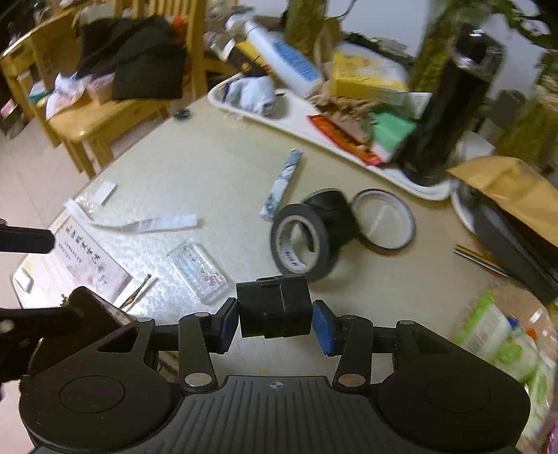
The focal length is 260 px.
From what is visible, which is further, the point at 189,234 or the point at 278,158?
the point at 278,158

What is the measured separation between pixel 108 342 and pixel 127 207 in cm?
28.2

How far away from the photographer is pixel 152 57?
46.8 cm

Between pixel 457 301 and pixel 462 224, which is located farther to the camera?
pixel 462 224

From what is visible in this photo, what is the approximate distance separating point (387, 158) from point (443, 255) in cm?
14.9

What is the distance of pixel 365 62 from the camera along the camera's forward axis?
1.010ft

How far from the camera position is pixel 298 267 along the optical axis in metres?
0.242

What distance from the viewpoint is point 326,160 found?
0.342 meters

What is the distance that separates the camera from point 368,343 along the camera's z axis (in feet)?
0.254

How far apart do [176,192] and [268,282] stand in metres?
0.213

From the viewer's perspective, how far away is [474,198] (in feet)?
0.970

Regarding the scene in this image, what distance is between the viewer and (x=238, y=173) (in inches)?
12.84

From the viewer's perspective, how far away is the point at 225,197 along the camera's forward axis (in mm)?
307

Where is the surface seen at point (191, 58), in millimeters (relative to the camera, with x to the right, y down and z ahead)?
(-231, -499, 553)

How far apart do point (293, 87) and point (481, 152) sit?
397mm

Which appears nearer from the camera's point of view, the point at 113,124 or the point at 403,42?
the point at 113,124

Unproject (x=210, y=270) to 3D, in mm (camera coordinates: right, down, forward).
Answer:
(-68, 29, 260)
